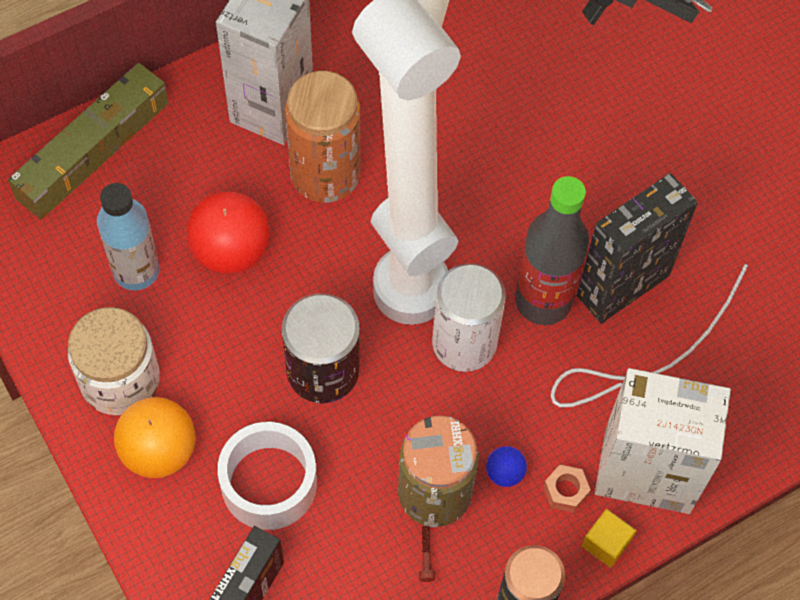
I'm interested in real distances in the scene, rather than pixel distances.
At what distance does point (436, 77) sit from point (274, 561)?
1.668ft

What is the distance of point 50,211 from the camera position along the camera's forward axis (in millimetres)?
1742

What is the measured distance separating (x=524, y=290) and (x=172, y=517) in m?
0.41

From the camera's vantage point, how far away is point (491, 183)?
1768 millimetres

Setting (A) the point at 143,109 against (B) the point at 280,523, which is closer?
(B) the point at 280,523

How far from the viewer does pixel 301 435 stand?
1.59m

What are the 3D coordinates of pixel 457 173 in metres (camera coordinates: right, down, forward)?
(0.062, -0.136, 1.773)

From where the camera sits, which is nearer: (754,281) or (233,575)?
(233,575)

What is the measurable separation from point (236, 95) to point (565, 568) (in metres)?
0.60

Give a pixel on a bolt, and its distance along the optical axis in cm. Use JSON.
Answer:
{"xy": [426, 556], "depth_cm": 157.9}

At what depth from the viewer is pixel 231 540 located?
1.59 m

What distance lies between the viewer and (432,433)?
1.51 metres

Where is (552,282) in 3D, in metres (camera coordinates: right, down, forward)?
(0.149, -0.017, 1.607)

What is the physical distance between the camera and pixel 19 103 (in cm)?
174.3

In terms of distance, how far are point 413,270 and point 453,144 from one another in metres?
0.26

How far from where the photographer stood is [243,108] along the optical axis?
1.75 m

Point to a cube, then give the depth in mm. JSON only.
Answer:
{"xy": [608, 538], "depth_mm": 1566}

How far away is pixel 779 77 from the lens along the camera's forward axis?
1.83 m

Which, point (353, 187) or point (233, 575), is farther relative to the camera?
point (353, 187)
